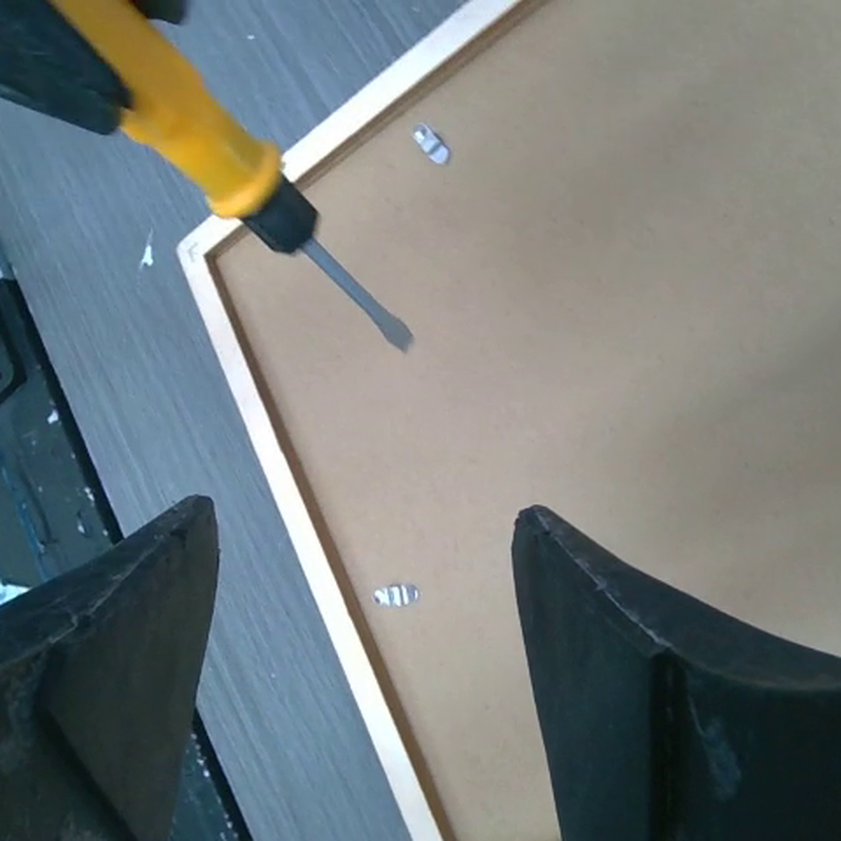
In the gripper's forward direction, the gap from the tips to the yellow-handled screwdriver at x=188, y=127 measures 0.05 m.
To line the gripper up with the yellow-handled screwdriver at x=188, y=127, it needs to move 0.03 m left.
